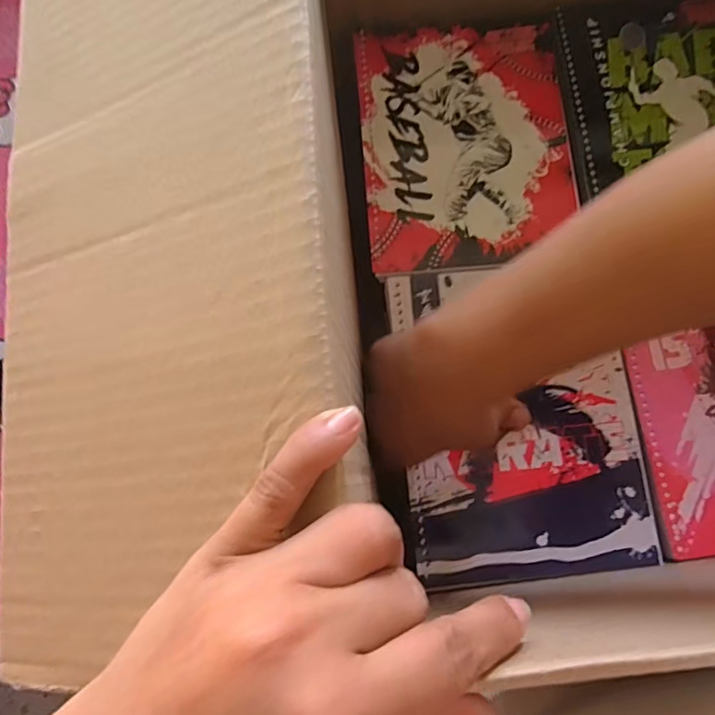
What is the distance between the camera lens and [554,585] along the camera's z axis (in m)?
0.313

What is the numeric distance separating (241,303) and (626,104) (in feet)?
1.151

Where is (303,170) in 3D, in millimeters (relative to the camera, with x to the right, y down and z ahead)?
(-18, -65, 186)

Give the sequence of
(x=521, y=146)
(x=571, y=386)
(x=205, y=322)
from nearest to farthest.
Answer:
1. (x=205, y=322)
2. (x=571, y=386)
3. (x=521, y=146)

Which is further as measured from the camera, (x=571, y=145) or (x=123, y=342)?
(x=571, y=145)

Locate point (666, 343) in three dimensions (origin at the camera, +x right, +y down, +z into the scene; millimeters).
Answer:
(205, -9, 343)

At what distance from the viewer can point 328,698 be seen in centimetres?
11.9

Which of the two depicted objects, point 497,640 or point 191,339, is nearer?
point 497,640

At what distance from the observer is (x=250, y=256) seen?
191mm

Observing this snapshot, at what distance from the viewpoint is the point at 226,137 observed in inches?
8.17

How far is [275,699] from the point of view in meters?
0.117

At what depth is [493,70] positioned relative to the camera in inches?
15.53

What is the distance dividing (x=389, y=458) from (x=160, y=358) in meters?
0.154

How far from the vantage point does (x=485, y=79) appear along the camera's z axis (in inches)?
15.42

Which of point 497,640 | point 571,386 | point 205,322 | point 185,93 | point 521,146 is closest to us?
point 497,640

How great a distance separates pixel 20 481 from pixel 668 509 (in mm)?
348

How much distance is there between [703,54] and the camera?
0.392 meters

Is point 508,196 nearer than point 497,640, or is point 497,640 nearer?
point 497,640

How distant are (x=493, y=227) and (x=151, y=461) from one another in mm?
272

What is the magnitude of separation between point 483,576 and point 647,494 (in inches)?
4.47

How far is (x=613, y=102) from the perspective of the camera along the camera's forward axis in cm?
38.6

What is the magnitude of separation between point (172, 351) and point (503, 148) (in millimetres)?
290

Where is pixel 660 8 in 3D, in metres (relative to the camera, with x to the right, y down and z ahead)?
(0.233, -0.268, 0.403)
